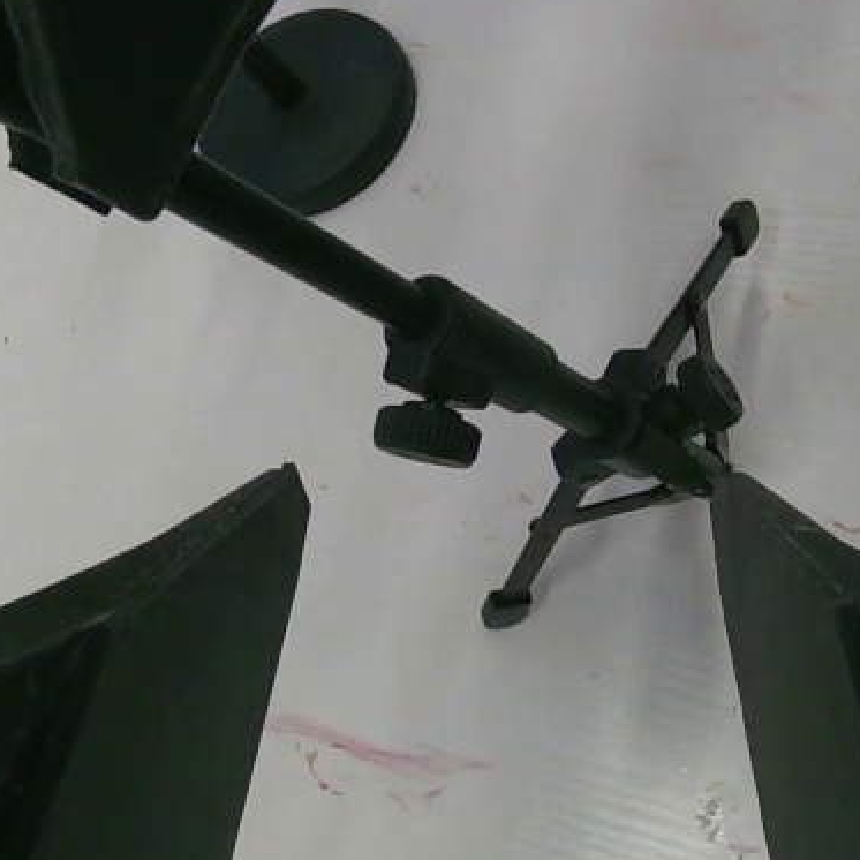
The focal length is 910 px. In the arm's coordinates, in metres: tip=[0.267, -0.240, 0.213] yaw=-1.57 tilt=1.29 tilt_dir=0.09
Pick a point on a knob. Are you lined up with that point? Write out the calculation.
Knob: pixel (430, 432)
Going straight down, the gripper lands at: (692, 641)
Error right in the image ≈ -0.023 m
Error up in the image ≈ 0.021 m
Image right, in the arm's axes = (cos(yaw), sin(yaw)) = (cos(-1.57), sin(-1.57)) = (0.001, -1.000)
Image up, in the arm's axes = (-sin(yaw), cos(yaw)) = (1.000, 0.001)
Move = error right × image right + error up × image up = -0.023 × (0.001, -1.000) + 0.021 × (1.000, 0.001) = (0.021, 0.023) m
Goal = tip + move = (0.267, -0.240) + (0.021, 0.023) = (0.288, -0.217) m
Distance to move = √(0.021² + 0.023²) = 0.031 m
Lined up (within 0.02 m)? 0.031 ≥ 0.02, so no
